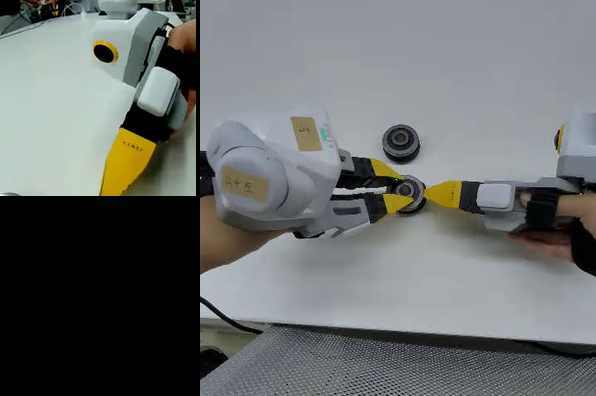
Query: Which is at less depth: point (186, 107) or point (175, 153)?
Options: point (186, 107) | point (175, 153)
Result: point (186, 107)
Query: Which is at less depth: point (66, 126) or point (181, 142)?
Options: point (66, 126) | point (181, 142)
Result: point (181, 142)
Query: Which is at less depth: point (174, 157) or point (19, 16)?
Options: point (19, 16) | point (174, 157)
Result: point (174, 157)
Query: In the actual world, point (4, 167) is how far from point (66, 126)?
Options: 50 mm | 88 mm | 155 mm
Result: 88 mm
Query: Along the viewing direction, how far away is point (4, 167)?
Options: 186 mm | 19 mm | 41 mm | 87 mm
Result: 186 mm
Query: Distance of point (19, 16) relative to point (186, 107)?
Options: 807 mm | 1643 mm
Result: 1643 mm
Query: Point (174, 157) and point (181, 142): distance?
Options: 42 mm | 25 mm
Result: 25 mm
